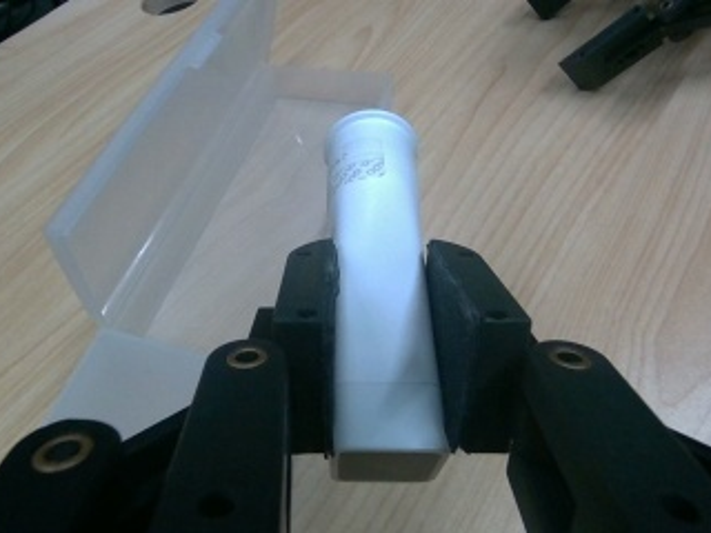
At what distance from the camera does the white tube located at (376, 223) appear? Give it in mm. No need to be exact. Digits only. 115
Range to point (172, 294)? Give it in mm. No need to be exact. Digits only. 211
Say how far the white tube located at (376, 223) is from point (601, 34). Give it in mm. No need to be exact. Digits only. 191
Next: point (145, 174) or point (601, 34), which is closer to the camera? point (145, 174)
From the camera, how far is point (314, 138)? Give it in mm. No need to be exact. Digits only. 259
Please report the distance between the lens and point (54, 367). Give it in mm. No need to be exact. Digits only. 198
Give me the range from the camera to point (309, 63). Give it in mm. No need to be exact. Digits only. 299
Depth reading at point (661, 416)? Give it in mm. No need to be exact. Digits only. 166
